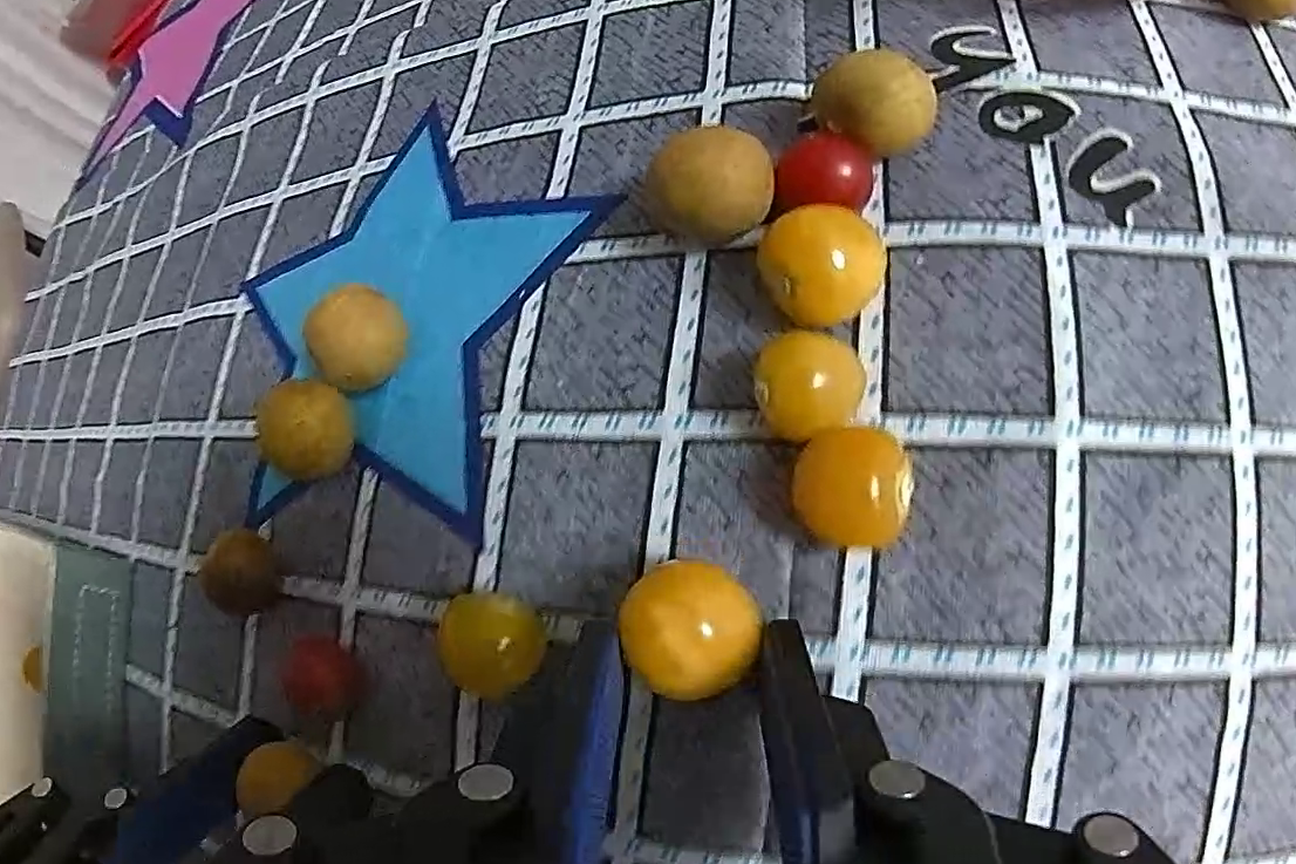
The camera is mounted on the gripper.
A grasp on the yellow tomato seen at <817, 258> requires a jaw opening of about 0.023 metres.
A straight line from the red tomato seen at <823, 169> to the yellow tomato seen at <817, 258> would be 0.022 metres long.
